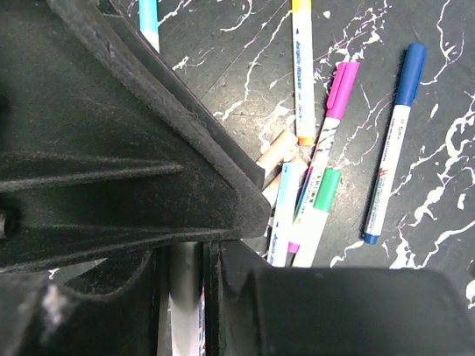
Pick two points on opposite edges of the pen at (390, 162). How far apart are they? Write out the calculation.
Actual size ≈ 13.9 cm
Endpoints: (371, 243), (418, 44)
Apparent size = √((418 - 371)² + (243 - 44)²) = 204 px
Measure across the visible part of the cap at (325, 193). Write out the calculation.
Actual size ≈ 2.9 cm
Endpoints: (320, 209), (334, 169)
Apparent size = √((334 - 320)² + (209 - 169)²) = 42 px
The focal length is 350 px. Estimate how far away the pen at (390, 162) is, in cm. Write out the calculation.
Distance = focal length · actual size / apparent size = 350 · 13.9 / 204 = 23.8 cm
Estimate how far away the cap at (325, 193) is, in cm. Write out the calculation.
Distance = focal length · actual size / apparent size = 350 · 2.9 / 42 = 24.2 cm
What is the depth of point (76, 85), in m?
0.07
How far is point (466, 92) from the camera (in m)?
0.24
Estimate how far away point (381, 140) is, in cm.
24.6
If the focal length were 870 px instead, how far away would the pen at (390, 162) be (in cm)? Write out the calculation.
Distance = focal length · actual size / apparent size = 870 · 13.9 / 204 = 59.3 cm
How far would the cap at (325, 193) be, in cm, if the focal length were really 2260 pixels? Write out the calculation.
Distance = focal length · actual size / apparent size = 2260 · 2.9 / 42 = 156.0 cm
